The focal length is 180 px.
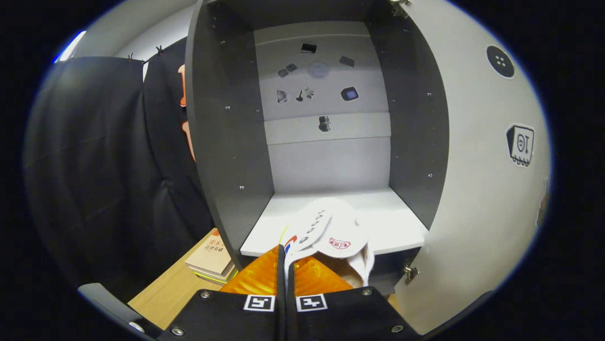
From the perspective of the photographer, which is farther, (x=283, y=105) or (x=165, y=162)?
(x=165, y=162)

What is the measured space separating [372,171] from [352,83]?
277mm

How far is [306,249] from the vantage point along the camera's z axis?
0.123 metres

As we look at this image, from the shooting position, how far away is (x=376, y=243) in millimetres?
252

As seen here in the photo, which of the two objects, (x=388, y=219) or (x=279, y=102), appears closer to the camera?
(x=388, y=219)

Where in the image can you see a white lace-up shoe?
(328, 233)

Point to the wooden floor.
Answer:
(171,297)

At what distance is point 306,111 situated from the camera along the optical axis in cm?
45.5

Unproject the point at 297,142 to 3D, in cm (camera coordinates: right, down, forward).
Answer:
(-1.3, -8.5, 47.8)

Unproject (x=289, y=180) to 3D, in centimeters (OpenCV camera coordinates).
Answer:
(-3.7, 3.3, 51.2)

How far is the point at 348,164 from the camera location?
48.0cm

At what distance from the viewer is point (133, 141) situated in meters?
0.681

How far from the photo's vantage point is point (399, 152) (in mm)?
398

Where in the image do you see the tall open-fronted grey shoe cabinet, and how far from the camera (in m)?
(226, 131), 0.276 m

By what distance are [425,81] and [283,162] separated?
0.411 m

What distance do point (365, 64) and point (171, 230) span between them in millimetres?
1219

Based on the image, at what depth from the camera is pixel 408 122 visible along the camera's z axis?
0.325m

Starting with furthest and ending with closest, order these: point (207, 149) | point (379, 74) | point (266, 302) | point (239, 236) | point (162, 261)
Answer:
point (162, 261) > point (379, 74) > point (239, 236) > point (207, 149) > point (266, 302)

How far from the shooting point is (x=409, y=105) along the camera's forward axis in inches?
11.87

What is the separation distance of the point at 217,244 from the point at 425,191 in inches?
24.13
